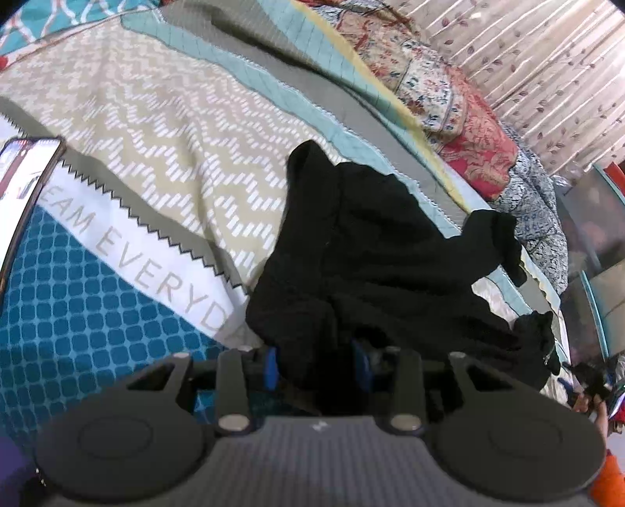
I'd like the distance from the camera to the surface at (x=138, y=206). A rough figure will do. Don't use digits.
eighteen centimetres
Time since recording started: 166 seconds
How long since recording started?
166 seconds
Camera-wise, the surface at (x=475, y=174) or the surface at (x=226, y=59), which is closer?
the surface at (x=226, y=59)
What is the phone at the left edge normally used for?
It is normally used for calling, messaging and running apps.
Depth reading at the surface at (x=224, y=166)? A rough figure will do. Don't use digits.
twenty-four centimetres
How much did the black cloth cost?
I can't tell the black cloth's price from the photo.
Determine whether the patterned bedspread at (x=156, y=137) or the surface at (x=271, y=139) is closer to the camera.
the patterned bedspread at (x=156, y=137)
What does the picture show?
A dark gripper is over a crumpled black garment on a colorful patterned bedspread, with a phone at the left and a patterned curtain in the background.
